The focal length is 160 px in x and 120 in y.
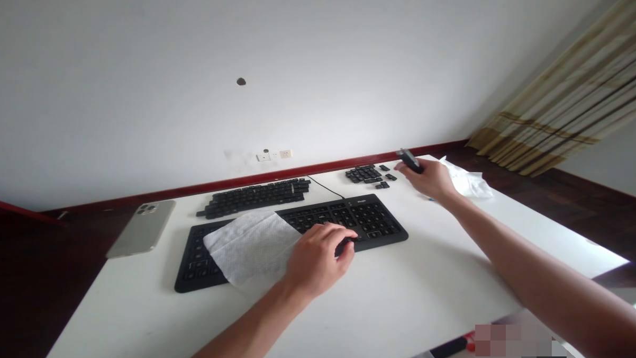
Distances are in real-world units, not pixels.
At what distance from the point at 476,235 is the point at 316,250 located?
277mm

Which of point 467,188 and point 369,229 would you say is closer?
point 369,229

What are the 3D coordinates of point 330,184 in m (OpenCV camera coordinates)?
(0.034, 0.020, 0.464)

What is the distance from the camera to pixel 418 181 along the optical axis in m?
0.332

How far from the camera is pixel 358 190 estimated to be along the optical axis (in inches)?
17.50

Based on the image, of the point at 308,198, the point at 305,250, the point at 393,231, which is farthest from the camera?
the point at 308,198

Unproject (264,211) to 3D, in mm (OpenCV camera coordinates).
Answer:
(-123, 99, 372)

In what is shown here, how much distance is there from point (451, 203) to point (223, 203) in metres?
0.488

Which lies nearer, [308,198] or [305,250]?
[305,250]

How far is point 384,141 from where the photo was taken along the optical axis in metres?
1.394

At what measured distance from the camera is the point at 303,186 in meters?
0.453

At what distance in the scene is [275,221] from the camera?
0.346 metres

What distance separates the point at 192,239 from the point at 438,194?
49.4 cm

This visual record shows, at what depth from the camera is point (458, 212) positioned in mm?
303

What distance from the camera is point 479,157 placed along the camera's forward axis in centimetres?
186.6

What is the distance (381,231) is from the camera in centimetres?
33.9

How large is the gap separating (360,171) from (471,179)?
31.1 centimetres

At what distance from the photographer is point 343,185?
0.459 meters

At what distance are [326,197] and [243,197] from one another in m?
0.216

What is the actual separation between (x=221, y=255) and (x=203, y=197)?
219 millimetres

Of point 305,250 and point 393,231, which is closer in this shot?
point 305,250

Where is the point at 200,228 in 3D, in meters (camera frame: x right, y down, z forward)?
(-0.248, 0.139, 0.333)

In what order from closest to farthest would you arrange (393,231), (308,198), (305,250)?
(305,250)
(393,231)
(308,198)
